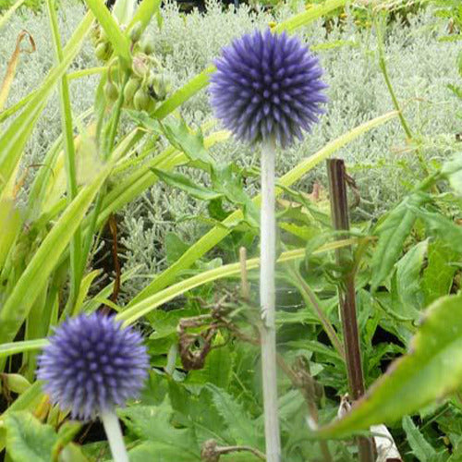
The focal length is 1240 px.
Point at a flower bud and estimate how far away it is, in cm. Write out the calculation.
Pixel: (130, 90)
Edge pixels: (126, 103), (135, 79)
Size in the image = sqrt((135 - 126)^2 + (103 - 79)^2) = 26 px
Physical size ≈ 1.2 cm
Depth = focal length * physical size / size in the image = 1240 * 1.2 / 26 = 57.2 cm
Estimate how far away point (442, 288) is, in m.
0.52
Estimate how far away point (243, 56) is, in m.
0.42
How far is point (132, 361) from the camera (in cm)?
37.5
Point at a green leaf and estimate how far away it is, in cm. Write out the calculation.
Pixel: (237, 214)
Edge pixels: (128, 305), (395, 111)
Size in the image = sqrt((395 - 128)^2 + (305 - 111)^2) = 330 px
Physical size ≈ 15.4 cm
Depth = focal length * physical size / size in the image = 1240 * 15.4 / 330 = 57.9 cm
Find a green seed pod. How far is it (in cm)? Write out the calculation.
Pixel: (160, 86)
Edge pixels: (157, 74), (162, 100)
Size in the image = sqrt((162 - 157)^2 + (100 - 74)^2) = 26 px
Physical size ≈ 1.2 cm
Depth = focal length * physical size / size in the image = 1240 * 1.2 / 26 = 57.2 cm
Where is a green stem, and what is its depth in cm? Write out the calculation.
Pixel: (104, 155)
Edge pixels: (80, 273), (127, 72)
Size in the image = sqrt((127 - 80)^2 + (273 - 72)^2) = 206 px
Physical size ≈ 9.7 cm
Depth = focal length * physical size / size in the image = 1240 * 9.7 / 206 = 58.4 cm
